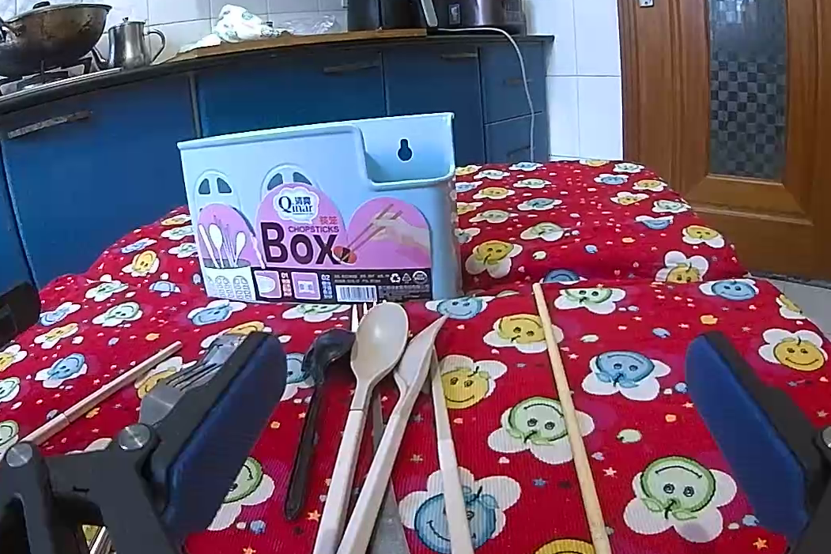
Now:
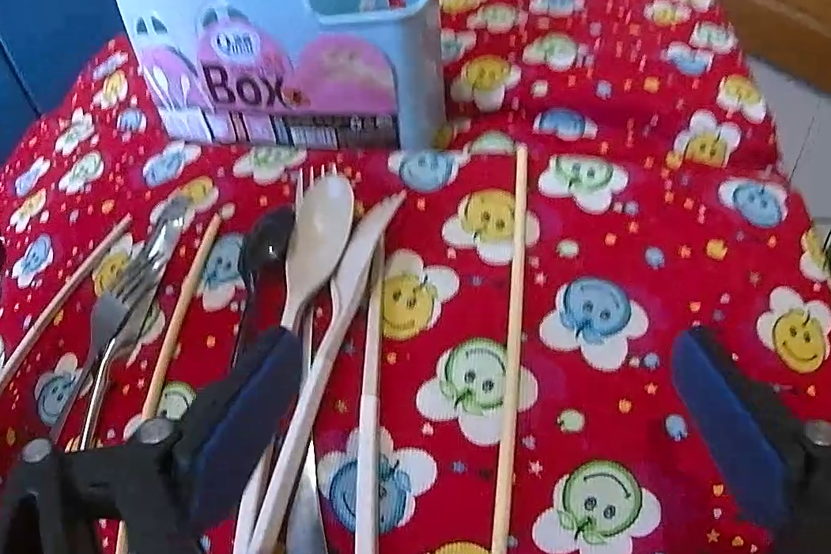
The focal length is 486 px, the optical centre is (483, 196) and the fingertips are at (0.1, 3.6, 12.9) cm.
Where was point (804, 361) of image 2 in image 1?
[808, 364]
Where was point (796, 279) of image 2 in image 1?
[780, 322]
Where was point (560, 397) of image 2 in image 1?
[614, 422]
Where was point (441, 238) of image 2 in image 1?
[484, 344]
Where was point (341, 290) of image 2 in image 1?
[404, 377]
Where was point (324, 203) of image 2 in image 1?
[381, 319]
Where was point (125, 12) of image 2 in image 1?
[189, 173]
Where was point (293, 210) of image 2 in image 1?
[351, 330]
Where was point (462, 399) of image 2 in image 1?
[529, 437]
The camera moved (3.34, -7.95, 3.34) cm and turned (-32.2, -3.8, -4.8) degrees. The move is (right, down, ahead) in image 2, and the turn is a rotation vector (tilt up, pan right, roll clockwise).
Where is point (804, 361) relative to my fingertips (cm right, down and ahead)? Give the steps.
Same point in image 1: (808, 364)
Lens distortion: large, but it mostly cancels out here
Without the rotation = (808, 364) rotated by (32.2, 3.8, 4.8) degrees = (837, 112)
Disparity in y = 112 - 361 = -249 px
Pixels from centre = 112 - 196 = -84 px
Depth = (focal length · move down - pixels from centre · move ahead) / disparity = (486 · (-7.95) - (-84) · 3.34) / (-249) = (-3863.7 - (-280.56)) / (-249) = -3583.14 / (-249) = 14.4 cm
Right of the camera ≈ 11.9 cm
Down from the camera ≈ 6.1 cm
Offset = (right, down, depth) - fingertips = (11.9, 6.1, 14.4) - (0.1, 3.6, 12.9) = (11.8, 2.5, 1.5) cm
Between the fingers? no
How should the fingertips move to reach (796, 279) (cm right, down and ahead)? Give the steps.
Same point in image 1: (780, 322)
Lens distortion: too large to triangulate
Depth ≈ 18.0 cm
Right of the camera ≈ 13.8 cm
Down from the camera ≈ 3.7 cm
Offset = (right, down, depth) - fingertips = (13.8, 3.7, 18.0) - (0.1, 3.6, 12.9) = (13.7, 0.1, 5.1) cm
Between the fingers? no
